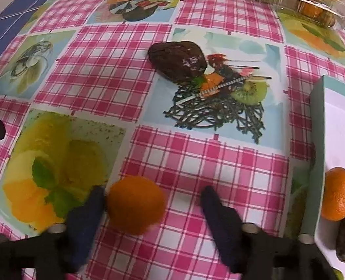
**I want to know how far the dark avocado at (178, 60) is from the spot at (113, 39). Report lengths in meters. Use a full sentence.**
The direct distance between the dark avocado at (178, 60) and the spot at (113, 39) works out to 0.101 m.

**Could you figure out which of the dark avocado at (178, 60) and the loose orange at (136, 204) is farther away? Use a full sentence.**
Comparing the dark avocado at (178, 60) with the loose orange at (136, 204), the object at greater depth is the dark avocado.

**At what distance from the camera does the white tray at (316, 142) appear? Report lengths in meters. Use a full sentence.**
The white tray at (316, 142) lies at roughly 0.122 m from the camera.

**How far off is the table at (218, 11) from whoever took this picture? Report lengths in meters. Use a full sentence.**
The table at (218, 11) is at a depth of 0.202 m.

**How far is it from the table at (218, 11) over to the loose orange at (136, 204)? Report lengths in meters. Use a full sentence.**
A string stretched from the table at (218, 11) to the loose orange at (136, 204) would measure 0.226 m.

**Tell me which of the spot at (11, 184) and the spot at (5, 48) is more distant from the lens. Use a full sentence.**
Of the spot at (11, 184) and the spot at (5, 48), the one with the larger depth is the spot at (5, 48).

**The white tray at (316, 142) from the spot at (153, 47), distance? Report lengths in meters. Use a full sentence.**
distance from the white tray at (316, 142) to the spot at (153, 47) is roughly 0.153 m

